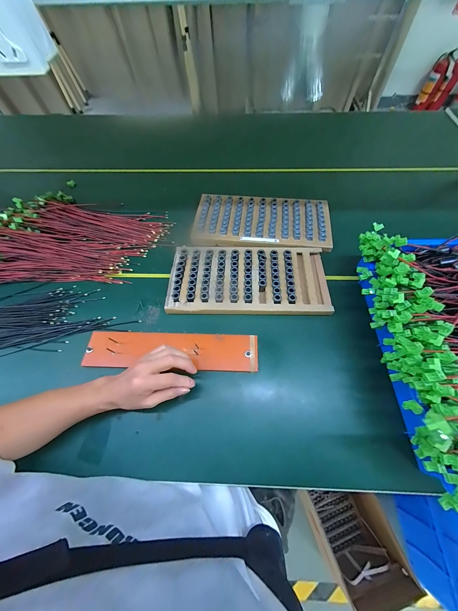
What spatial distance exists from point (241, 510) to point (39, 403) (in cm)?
37.6

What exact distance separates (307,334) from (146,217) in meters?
0.549

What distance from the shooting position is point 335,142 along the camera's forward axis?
826mm

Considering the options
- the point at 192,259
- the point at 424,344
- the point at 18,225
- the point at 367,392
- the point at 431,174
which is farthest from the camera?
the point at 431,174

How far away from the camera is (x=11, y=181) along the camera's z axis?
790 mm

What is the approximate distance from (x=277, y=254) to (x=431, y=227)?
477 mm

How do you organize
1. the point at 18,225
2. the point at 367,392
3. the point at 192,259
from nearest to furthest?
the point at 367,392
the point at 192,259
the point at 18,225

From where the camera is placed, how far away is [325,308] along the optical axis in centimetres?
45.3

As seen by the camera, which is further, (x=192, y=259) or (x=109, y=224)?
(x=109, y=224)

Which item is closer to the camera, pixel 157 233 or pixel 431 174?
pixel 157 233

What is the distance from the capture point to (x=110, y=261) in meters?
0.560

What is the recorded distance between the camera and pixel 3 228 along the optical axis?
0.589 m

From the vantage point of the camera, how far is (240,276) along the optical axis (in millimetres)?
491

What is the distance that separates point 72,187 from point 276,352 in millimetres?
838

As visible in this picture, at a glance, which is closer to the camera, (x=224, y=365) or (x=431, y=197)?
(x=224, y=365)

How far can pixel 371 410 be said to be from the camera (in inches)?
15.25

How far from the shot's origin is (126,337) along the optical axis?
1.518ft

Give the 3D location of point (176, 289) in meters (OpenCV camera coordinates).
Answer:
(-0.116, -0.039, 0.485)

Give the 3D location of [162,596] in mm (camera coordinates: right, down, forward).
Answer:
(-52, 231, 183)

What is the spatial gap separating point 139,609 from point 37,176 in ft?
3.629

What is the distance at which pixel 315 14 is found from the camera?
0.769ft

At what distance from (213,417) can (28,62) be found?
0.557 m

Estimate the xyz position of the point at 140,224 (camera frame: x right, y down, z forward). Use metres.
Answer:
(-0.246, -0.229, 0.609)
